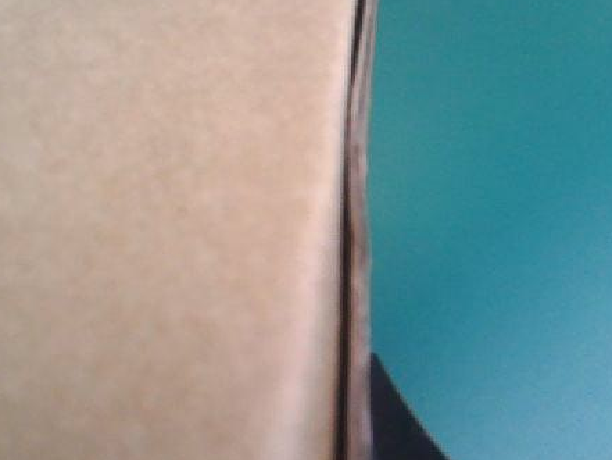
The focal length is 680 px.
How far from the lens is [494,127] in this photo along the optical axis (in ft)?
0.966

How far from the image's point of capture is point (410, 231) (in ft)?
0.895

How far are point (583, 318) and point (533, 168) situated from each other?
0.067 metres

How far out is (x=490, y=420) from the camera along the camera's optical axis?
23.3 centimetres

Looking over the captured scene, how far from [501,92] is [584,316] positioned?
109 mm

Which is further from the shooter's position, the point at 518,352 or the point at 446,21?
the point at 446,21

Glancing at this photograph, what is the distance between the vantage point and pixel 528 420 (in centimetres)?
23.1

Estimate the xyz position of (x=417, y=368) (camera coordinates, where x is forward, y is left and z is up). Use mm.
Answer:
(244, -39, -49)

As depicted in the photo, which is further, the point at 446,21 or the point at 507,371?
the point at 446,21

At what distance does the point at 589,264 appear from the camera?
0.844 feet

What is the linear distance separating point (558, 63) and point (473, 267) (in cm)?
11.3

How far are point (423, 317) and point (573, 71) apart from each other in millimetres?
138

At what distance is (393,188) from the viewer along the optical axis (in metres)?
0.284

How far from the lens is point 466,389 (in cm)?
23.9

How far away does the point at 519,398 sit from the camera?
235 mm

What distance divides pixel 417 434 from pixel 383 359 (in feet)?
0.518

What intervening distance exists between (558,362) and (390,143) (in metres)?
0.113

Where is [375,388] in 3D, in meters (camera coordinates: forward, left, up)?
(0.103, -0.010, -0.024)

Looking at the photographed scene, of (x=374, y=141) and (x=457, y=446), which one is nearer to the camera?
(x=457, y=446)

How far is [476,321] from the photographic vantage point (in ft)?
0.822

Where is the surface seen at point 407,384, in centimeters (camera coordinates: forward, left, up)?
(24.2, -3.6, -5.4)
